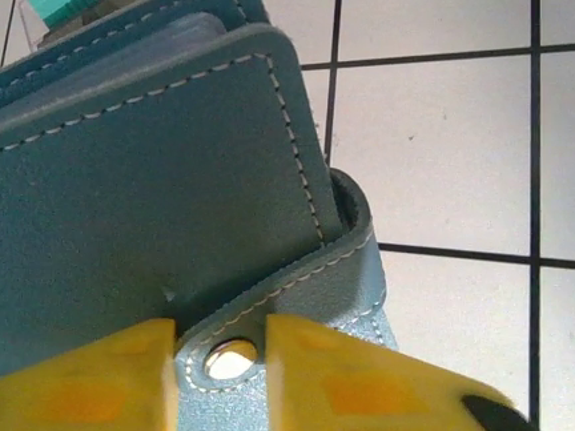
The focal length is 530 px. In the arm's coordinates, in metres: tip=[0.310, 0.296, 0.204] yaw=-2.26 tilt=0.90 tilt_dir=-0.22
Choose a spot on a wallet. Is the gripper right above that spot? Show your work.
Wallet: at (132, 176)
Where the gripper would land: (221, 345)
Offset right in the picture: about 0.006 m (measured parallel to the ground, though from here the point appears left of the landing spot)
Offset up in the picture: about 0.023 m
Picture right, in the arm's axes = (cos(yaw), sin(yaw)) = (cos(-2.26), sin(-2.26)) = (-0.636, -0.772)
Picture up, in the arm's axes = (-sin(yaw), cos(yaw)) = (0.772, -0.636)
Move = offset right * picture right + offset up * picture up = 0.006 * (-0.636, -0.772) + 0.023 * (0.772, -0.636) = (0.014, -0.019) m
New position = tip + move = (0.310, 0.296) + (0.014, -0.019) = (0.324, 0.277) m
Length of the move = sqrt(0.014^2 + (-0.019)^2) = 0.024 m
Lined up (within 0.02 m)? 0.024 >= 0.02, so no
